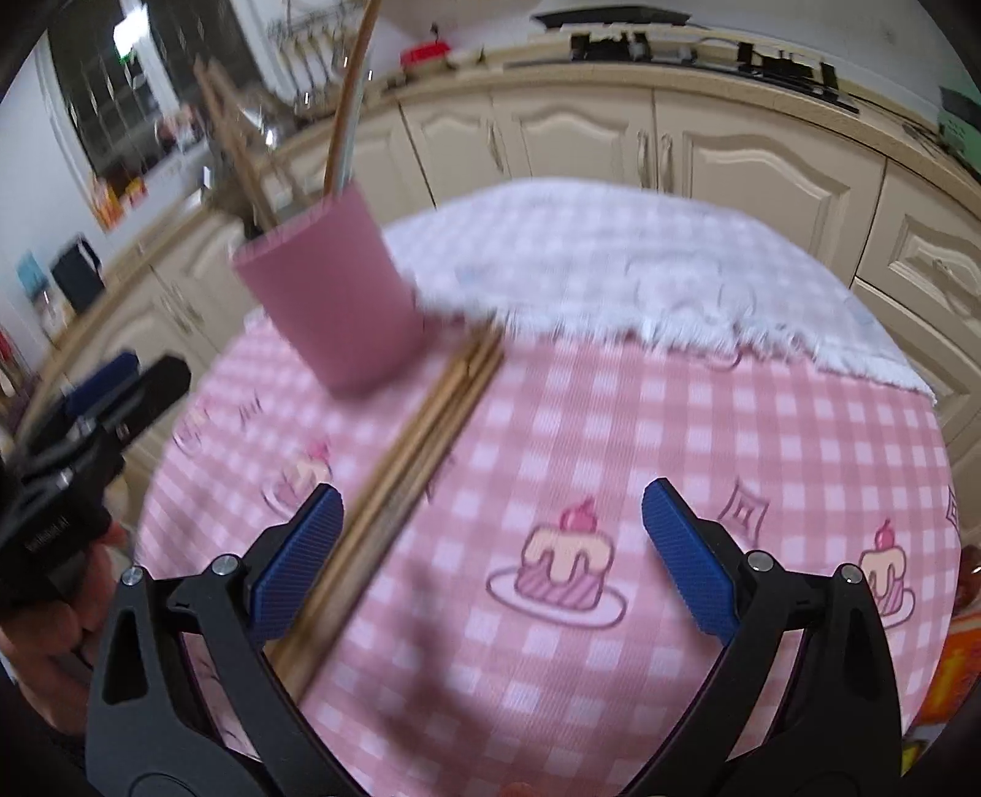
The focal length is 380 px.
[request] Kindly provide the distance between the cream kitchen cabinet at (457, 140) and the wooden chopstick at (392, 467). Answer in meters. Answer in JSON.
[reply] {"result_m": 0.993}
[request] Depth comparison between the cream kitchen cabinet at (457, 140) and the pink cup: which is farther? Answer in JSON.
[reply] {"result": "cream kitchen cabinet"}
